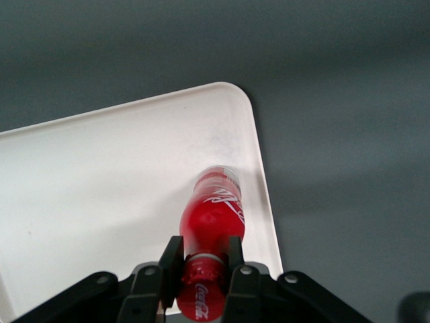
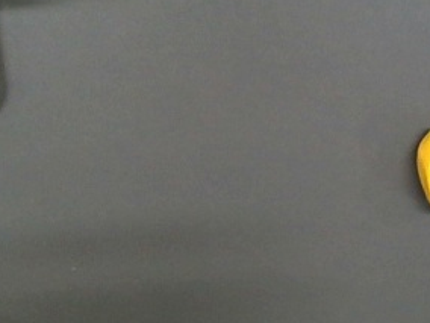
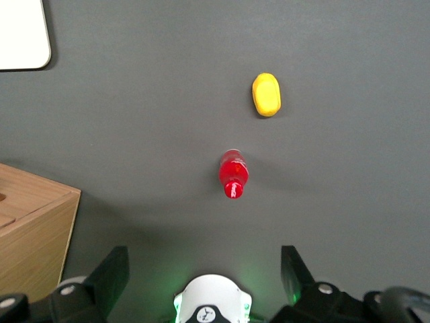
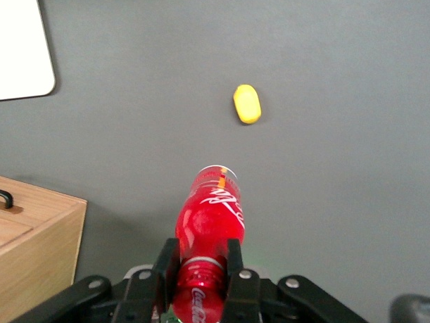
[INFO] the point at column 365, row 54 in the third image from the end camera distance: 0.532 metres
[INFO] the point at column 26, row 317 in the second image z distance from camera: 0.636 metres
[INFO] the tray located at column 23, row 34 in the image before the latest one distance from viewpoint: 0.508 metres
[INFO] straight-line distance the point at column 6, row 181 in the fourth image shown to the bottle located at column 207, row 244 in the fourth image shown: 0.715 metres
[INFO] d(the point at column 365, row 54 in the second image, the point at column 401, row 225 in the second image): 0.171 metres
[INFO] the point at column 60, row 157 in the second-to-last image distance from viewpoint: 0.568 metres
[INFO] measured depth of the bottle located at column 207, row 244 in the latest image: 0.149 metres
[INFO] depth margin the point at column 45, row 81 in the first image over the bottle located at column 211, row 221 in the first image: 0.123 metres
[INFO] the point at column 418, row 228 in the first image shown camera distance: 0.309 metres
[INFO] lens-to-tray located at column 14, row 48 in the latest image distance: 0.602 metres
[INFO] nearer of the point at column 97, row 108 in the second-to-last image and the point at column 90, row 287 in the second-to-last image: The point at column 90, row 287 in the second-to-last image
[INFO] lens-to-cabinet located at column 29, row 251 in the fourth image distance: 0.490 metres
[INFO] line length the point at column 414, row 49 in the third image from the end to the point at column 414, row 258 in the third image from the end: 0.206 metres
